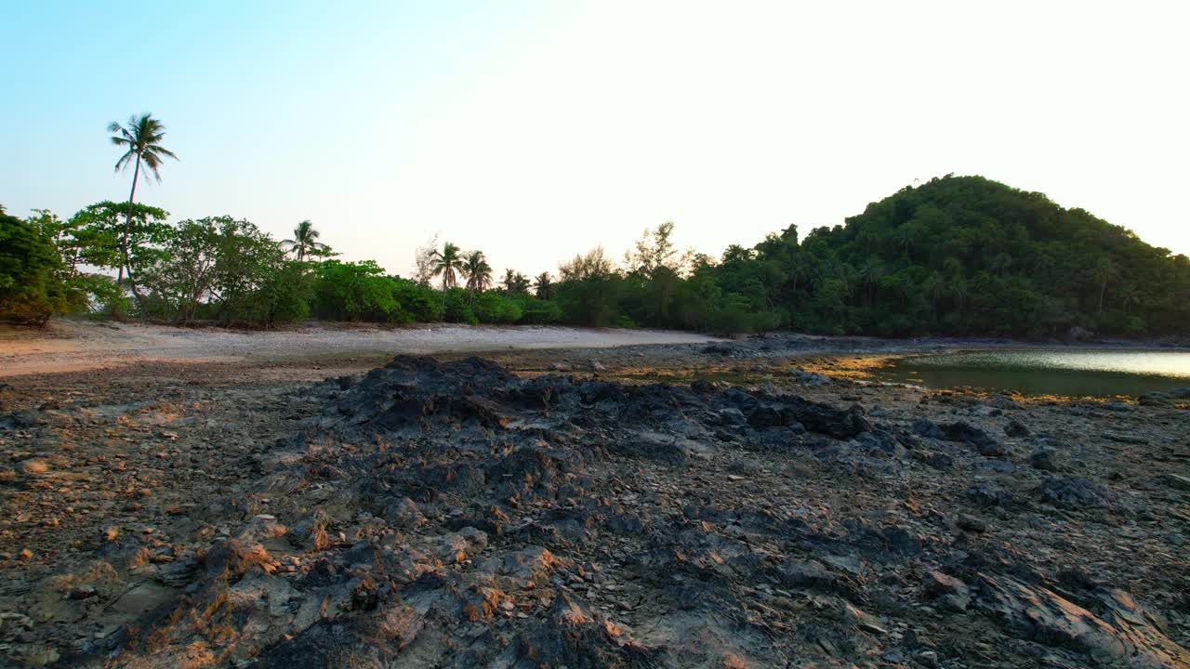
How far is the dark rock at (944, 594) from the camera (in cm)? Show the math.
Opposite edges: (923, 582), (971, 601)
True size ≈ 36.0 cm
Size in pixels = √((971 - 923)² + (601 - 582)²) = 52 px
Focal length ≈ 480 px
Distance from the camera = focal length · true size / size in pixels = 480 · 36.0 / 52 = 332.3 cm
